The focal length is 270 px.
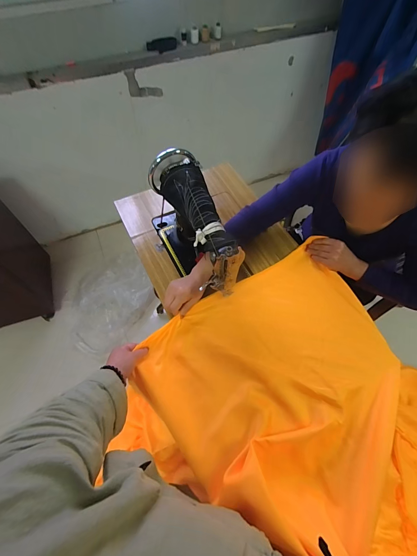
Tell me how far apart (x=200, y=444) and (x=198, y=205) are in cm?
50.8

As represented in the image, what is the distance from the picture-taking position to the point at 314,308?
26.99 inches

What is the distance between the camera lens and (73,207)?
5.027ft

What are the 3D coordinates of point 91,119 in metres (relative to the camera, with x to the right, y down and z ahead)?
(-0.545, -0.738, 1.279)

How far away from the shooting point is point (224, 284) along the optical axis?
0.643 metres

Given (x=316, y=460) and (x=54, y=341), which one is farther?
(x=54, y=341)

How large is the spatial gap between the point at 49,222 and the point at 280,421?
154.0 centimetres

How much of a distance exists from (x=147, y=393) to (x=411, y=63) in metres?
1.606

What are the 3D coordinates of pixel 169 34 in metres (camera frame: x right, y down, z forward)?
(-0.166, -1.028, 1.157)

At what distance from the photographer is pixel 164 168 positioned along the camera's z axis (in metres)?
0.700

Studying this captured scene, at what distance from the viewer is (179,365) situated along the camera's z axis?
62.3cm

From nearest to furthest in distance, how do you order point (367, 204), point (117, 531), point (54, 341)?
point (117, 531), point (367, 204), point (54, 341)

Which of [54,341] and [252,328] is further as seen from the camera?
[54,341]

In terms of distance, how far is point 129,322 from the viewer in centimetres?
138.5

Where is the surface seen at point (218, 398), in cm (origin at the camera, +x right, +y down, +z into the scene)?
(2.0, 25.8, 58.7)

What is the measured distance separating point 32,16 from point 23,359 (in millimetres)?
1415

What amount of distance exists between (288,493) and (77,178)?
5.083ft

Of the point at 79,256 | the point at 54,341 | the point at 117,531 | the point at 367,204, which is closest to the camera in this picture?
the point at 117,531

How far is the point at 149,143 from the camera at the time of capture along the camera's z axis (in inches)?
56.19

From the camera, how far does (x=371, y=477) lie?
0.510m

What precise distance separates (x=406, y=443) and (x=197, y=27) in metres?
1.894

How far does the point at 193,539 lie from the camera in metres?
0.217

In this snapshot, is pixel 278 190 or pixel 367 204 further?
pixel 278 190
